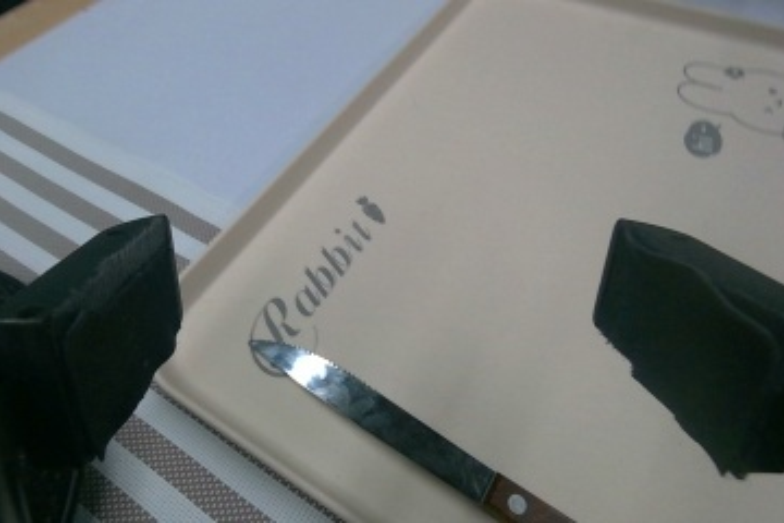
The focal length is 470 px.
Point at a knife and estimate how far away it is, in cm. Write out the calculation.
Location: (384, 419)
Endpoints: (398, 452), (418, 421)
Size in the image = sqrt((418 - 398)^2 + (452 - 421)^2) = 37 px
Real size: about 1.4 cm
Distance from the camera = focal length * real size / size in the image = 470 * 1.4 / 37 = 17.8 cm
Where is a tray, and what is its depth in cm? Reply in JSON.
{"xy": [501, 251], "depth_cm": 22.5}
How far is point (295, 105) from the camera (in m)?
0.30
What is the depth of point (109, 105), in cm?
30.2
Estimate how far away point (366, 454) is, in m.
0.17
